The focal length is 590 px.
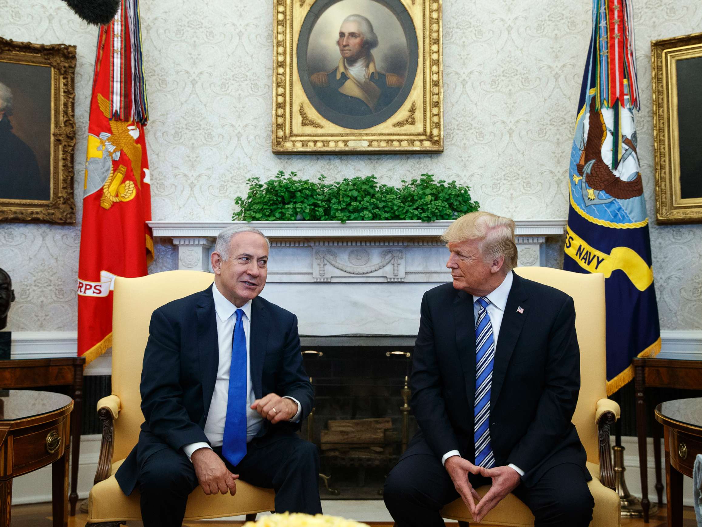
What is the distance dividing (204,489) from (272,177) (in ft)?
9.13

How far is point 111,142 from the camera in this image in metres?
4.10

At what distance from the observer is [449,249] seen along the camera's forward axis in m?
2.46

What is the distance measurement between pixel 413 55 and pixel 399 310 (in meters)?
1.92

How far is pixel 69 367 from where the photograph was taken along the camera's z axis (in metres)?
3.63

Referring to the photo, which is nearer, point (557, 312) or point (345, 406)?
point (557, 312)

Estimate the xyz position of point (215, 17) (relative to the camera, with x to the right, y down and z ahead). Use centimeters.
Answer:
(-104, -189, 456)

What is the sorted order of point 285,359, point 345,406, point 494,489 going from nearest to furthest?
1. point 494,489
2. point 285,359
3. point 345,406

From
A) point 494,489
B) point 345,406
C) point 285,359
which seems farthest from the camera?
point 345,406

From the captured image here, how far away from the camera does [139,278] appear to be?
286 cm

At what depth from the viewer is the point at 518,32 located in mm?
4454

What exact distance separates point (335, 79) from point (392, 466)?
2.84 metres

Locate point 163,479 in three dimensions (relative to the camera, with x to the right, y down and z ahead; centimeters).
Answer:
(-66, 76, 210)

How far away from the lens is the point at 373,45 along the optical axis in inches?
177

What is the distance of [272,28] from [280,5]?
0.60ft

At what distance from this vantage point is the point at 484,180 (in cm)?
445

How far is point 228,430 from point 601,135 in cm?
297

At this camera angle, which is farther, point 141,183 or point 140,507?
point 141,183

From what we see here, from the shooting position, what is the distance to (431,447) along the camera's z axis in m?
2.31

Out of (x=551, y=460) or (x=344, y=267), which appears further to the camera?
(x=344, y=267)

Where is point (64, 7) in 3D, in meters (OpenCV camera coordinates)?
(-2.14, -1.91, 4.45)

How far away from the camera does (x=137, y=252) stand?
4081mm

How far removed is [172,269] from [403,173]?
1.90 metres
